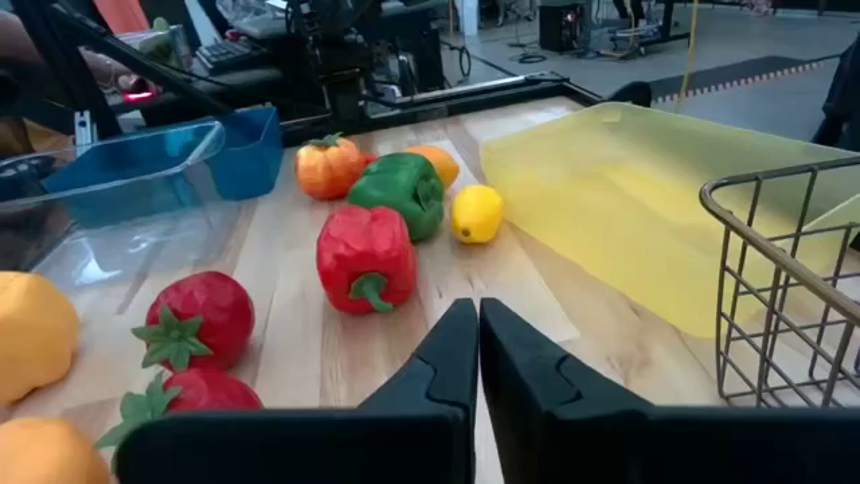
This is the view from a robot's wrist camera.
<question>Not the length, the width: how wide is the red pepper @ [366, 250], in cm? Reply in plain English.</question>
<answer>Edge to edge, the red pepper @ [366, 250] spans 7.2cm.</answer>
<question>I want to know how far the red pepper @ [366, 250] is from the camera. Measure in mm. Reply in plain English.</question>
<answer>The z-distance from the camera to the red pepper @ [366, 250] is 298mm.</answer>
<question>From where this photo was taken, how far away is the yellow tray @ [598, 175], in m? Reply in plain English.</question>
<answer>The yellow tray @ [598, 175] appears at a camera distance of 0.479m.</answer>
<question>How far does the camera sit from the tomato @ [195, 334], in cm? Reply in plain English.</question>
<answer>The distance between the lens and the tomato @ [195, 334] is 27.0cm.</answer>
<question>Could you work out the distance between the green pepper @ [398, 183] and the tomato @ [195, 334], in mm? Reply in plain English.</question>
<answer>A straight line from the green pepper @ [398, 183] to the tomato @ [195, 334] would be 193mm long.</answer>
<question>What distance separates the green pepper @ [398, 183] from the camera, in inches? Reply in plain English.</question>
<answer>Along the camera's viewing axis, the green pepper @ [398, 183] is 14.9in out.</answer>
